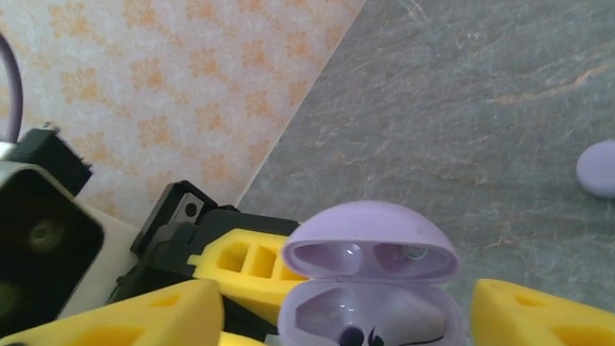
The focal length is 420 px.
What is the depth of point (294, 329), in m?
0.108
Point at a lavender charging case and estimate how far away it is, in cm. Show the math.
Position in the image: (363, 251)
Opposite edges: (297, 286), (448, 295)
Size in the image = sqrt((448 - 297)^2 + (295 - 286)^2) = 151 px
True size: about 4.0 cm
Distance from the camera = focal length * true size / size in the image = 420 * 4.0 / 151 = 11.1 cm
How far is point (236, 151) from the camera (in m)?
0.774
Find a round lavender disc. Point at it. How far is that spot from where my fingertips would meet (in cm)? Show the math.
Where the fingertips would meet: at (346, 297), depth: about 9.3 cm
Round lavender disc: at (611, 166), depth: about 32.9 cm
Forward = object depth - fingertip depth = 32.9 - 9.3 = 23.6 cm
Right of the fingertips: about 21.2 cm
Down from the fingertips: about -1.5 cm
Distance = sqrt(forward^2 + right^2 + down^2) = sqrt(23.6^2 + 21.2^2 + (-1.5)^2) = 31.8 cm
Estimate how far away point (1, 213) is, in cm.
10.1
